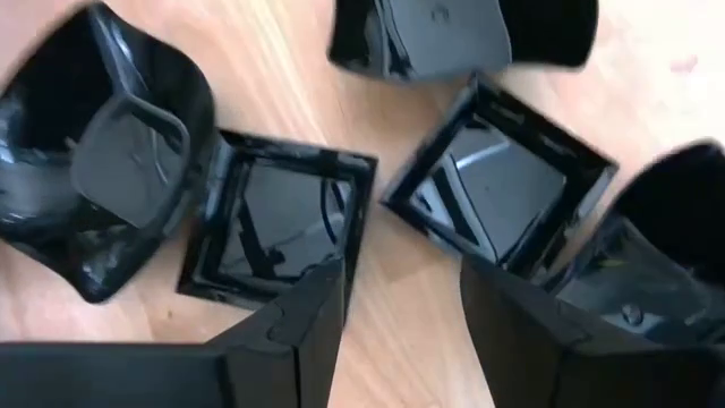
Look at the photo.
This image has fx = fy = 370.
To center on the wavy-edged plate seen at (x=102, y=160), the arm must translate left.
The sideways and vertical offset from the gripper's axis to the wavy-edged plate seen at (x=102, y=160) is 102 millimeters to the left and 26 millimeters up.
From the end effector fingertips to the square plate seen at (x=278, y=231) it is 57 millimeters.
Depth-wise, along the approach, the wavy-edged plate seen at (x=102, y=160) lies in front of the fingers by 28 millimeters.
